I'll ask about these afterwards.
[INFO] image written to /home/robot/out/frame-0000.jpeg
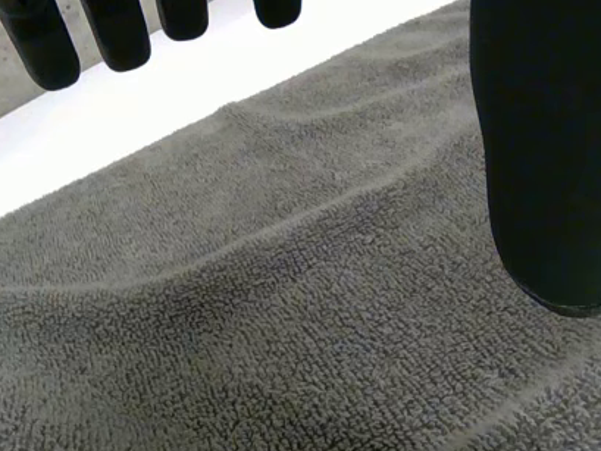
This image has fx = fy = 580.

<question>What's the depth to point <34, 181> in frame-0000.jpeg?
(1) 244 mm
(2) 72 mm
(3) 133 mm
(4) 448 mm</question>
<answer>4</answer>
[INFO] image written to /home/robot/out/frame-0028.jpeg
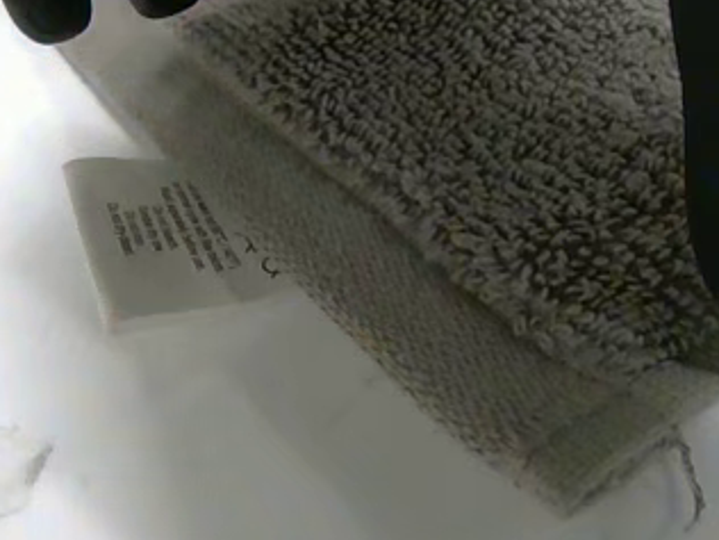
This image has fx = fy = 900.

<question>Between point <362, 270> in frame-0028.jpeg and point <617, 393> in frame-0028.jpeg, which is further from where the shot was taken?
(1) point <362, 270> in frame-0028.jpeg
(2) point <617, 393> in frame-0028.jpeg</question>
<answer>1</answer>
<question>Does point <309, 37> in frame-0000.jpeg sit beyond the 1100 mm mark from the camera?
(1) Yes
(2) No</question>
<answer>2</answer>
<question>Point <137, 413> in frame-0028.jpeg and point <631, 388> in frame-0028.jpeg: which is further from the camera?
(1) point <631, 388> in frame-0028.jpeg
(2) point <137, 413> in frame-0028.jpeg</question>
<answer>2</answer>
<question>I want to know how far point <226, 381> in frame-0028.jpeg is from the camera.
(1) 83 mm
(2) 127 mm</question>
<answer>2</answer>
